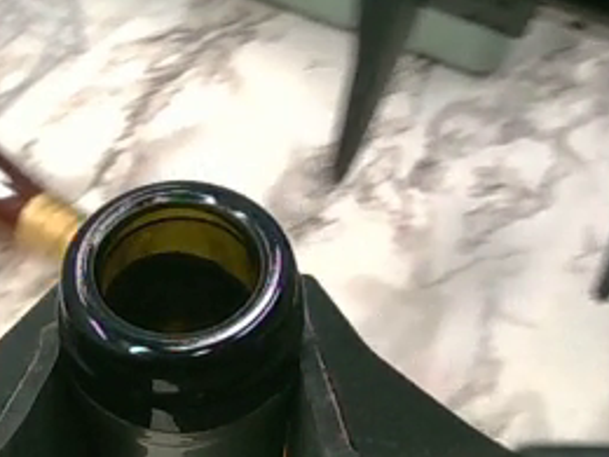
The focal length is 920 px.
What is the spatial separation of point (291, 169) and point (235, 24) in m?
0.136

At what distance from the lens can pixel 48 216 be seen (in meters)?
0.434

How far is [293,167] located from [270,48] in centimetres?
10.7

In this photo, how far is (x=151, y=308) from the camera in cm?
12.5

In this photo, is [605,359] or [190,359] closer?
[190,359]

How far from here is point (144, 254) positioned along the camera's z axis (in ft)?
0.408

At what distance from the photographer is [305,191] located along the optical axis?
1.671 ft

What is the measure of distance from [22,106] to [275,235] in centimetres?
45.7

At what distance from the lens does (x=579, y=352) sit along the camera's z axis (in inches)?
17.80

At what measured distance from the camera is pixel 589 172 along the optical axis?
0.531m

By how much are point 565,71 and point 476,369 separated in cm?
23.4

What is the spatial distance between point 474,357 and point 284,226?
119 millimetres

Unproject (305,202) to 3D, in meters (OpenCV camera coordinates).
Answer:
(0.000, -0.014, 0.503)

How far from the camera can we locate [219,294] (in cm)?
12.7

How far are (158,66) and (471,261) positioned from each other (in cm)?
23.0

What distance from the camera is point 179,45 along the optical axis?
58.5 centimetres

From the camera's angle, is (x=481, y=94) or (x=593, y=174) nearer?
(x=593, y=174)

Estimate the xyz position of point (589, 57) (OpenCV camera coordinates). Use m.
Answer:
(0.182, -0.110, 0.598)

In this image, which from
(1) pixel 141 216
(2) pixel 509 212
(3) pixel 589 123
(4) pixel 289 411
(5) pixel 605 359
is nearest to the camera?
(4) pixel 289 411

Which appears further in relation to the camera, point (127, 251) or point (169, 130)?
point (169, 130)

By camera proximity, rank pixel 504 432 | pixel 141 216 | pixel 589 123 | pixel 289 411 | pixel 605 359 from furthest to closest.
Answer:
1. pixel 589 123
2. pixel 605 359
3. pixel 504 432
4. pixel 141 216
5. pixel 289 411

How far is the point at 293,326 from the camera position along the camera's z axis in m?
0.115

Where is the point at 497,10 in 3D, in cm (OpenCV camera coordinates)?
(6.6, -7.4, 31.5)
